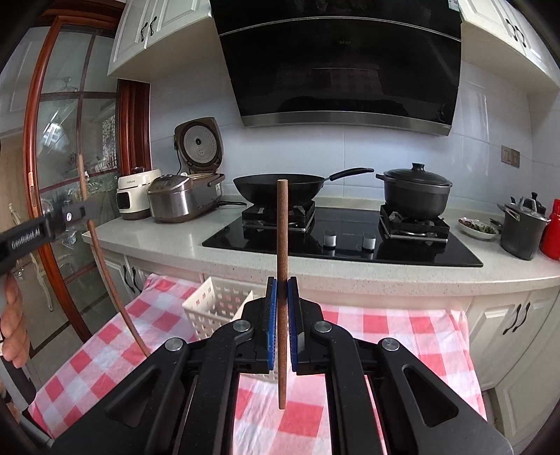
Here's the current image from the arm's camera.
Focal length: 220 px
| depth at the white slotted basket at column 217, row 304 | 343 millimeters |
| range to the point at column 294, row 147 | 927 millimeters |
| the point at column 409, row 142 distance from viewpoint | 776 millimeters |
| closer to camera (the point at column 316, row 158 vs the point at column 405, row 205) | the point at column 405, row 205 |
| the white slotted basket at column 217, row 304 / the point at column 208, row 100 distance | 1043 millimeters |
